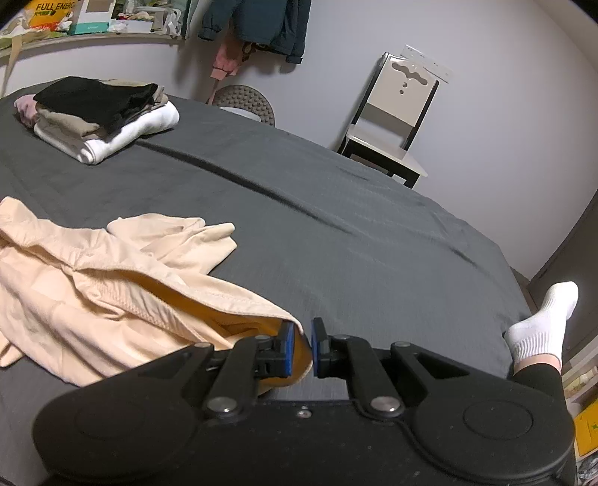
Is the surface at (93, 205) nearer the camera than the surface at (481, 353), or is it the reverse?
surface at (93, 205)
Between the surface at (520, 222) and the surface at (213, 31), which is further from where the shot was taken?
surface at (520, 222)
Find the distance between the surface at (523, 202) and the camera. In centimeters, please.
157.3
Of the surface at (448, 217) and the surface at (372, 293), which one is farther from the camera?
surface at (448, 217)
